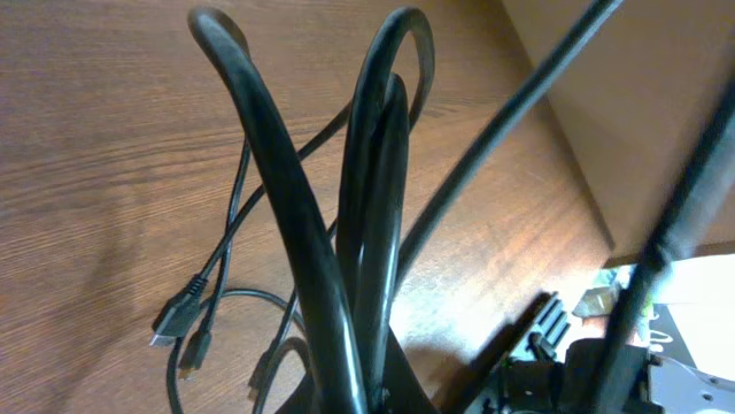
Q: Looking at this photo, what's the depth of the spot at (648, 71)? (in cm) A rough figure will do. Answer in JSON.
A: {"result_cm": 71}
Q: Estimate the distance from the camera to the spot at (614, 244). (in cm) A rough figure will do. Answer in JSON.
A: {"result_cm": 82}
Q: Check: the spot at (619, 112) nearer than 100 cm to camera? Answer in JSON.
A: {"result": true}
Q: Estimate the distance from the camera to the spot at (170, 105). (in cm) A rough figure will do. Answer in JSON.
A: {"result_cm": 32}
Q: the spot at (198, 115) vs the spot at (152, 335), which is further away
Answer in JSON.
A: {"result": "spot at (198, 115)"}
